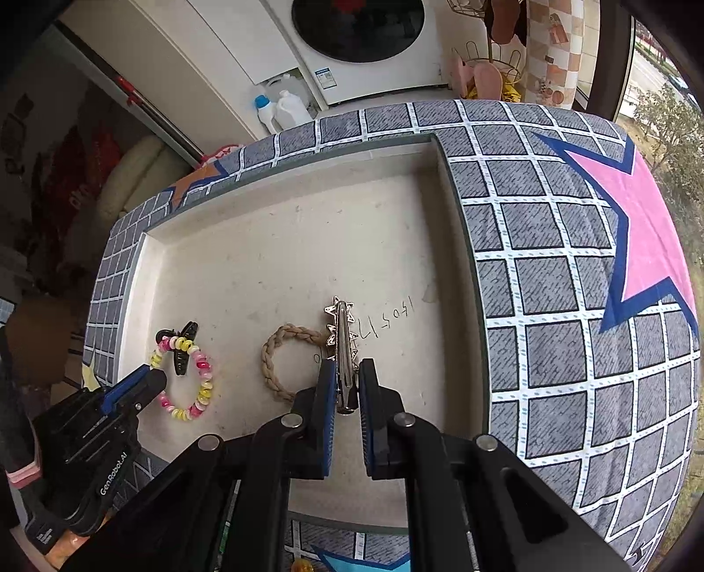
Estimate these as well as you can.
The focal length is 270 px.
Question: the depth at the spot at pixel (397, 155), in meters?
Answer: 0.155 m.

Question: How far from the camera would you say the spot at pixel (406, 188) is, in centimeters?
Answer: 16.7 cm.

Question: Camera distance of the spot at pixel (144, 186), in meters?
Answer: 0.831 m.

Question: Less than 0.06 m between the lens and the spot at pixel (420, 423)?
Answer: No.

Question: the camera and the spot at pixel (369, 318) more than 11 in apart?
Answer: No.

